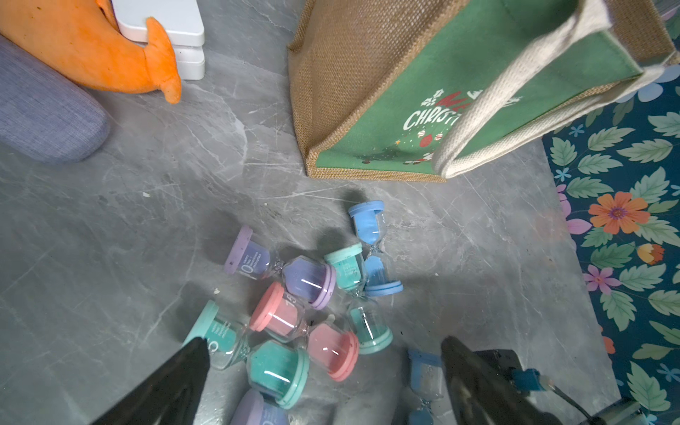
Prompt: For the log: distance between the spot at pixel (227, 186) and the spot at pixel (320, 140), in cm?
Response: 10.8 centimeters.

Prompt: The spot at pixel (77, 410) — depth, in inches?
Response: 6.5 inches.

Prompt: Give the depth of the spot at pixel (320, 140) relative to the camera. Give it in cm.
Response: 25.6 centimeters.

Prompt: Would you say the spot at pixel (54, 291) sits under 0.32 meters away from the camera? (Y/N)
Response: Y.

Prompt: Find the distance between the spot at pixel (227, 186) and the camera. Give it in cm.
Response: 24.8 centimeters.

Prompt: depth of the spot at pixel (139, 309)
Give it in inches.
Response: 7.6 inches.

